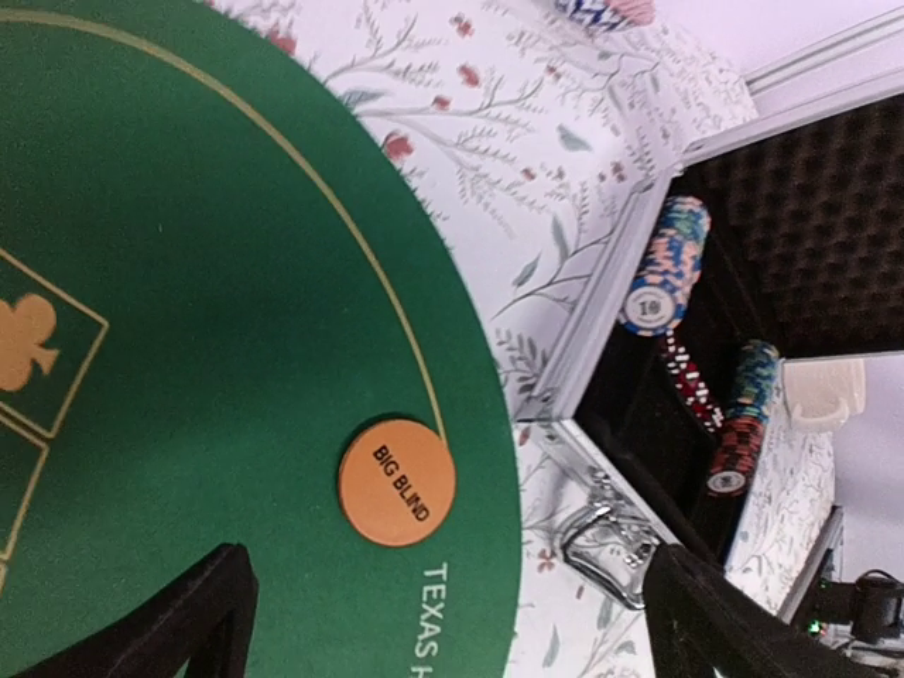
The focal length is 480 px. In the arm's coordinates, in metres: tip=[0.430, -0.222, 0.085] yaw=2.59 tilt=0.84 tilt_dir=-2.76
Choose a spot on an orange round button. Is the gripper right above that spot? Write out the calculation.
Orange round button: at (397, 472)
Spot straight below the gripper: (322, 515)
Offset right in the image ≈ 0.029 m
Offset up in the image ≈ 0.016 m
Image right, in the arm's axes = (cos(yaw), sin(yaw)) = (cos(2.59), sin(2.59)) = (-0.852, 0.524)
Image up, in the arm's axes = (-sin(yaw), cos(yaw)) = (-0.524, -0.852)
Move = offset right · image right + offset up · image up = 0.029 · (-0.852, 0.524) + 0.016 · (-0.524, -0.852) = (-0.033, 0.002) m
Target = tip + move = (0.430, -0.222) + (-0.033, 0.002) = (0.397, -0.220) m
Distance to move = √((-0.033)² + 0.002²) = 0.033 m
Lined up (within 0.02 m)? 0.033 ≥ 0.02, so no
